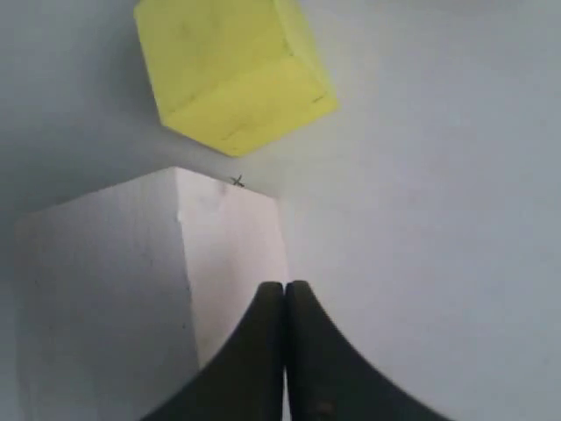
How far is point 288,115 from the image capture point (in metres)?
0.196

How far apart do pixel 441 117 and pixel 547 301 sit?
0.082m

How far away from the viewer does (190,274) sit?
5.29 inches

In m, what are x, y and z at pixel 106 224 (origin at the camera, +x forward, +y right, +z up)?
(0.150, -0.060, -0.010)

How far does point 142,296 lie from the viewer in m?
0.139

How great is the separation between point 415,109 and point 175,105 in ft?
0.339

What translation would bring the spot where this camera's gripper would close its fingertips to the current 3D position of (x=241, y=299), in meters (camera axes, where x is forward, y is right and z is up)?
(0.037, -0.015, -0.005)

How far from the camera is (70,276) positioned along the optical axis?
15.3cm

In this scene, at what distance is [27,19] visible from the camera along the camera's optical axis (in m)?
0.313

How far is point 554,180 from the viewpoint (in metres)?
0.167

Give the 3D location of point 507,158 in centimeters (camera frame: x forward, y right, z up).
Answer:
(17.5, 9.1, 1.4)

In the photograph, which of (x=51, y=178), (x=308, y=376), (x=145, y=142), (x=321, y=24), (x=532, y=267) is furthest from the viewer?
(x=51, y=178)

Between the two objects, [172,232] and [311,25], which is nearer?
[172,232]

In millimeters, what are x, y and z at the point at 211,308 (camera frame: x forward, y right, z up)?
(139, -22, -37)

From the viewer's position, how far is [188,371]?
128 millimetres

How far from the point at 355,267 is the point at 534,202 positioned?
0.075 meters

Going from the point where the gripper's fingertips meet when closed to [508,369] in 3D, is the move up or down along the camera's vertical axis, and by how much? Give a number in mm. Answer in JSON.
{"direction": "down", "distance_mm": 32}

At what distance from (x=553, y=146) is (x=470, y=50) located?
53 millimetres

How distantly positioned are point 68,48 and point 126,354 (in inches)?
9.12

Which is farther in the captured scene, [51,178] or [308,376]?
[51,178]

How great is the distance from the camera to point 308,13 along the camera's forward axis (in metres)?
0.221

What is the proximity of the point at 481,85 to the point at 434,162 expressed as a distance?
37 millimetres

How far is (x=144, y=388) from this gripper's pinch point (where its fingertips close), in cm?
5.2

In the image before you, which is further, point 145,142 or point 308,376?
point 145,142

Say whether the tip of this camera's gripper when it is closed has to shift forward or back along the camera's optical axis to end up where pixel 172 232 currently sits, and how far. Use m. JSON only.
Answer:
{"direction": "forward", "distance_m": 0.019}

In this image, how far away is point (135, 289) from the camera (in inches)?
5.54

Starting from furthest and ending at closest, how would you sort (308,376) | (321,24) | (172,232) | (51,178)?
(51,178) → (321,24) → (172,232) → (308,376)
